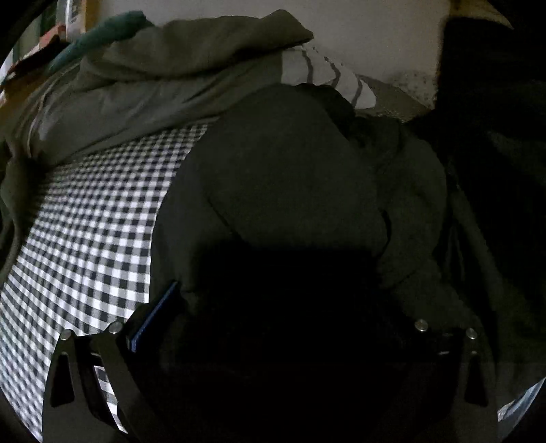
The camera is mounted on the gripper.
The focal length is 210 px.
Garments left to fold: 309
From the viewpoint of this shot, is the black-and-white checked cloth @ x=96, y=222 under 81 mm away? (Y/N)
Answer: N.
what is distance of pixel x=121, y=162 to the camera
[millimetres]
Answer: 232
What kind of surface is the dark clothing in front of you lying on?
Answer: A black-and-white checked cloth
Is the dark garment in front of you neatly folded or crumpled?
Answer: Crumpled
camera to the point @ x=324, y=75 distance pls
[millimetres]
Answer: 273
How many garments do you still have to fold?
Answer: 309 garments
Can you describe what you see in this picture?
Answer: A rumpled dark garment lies on a black-and-white checked cloth in front of the dark gripper, with olive-grey and teal fabric behind it.
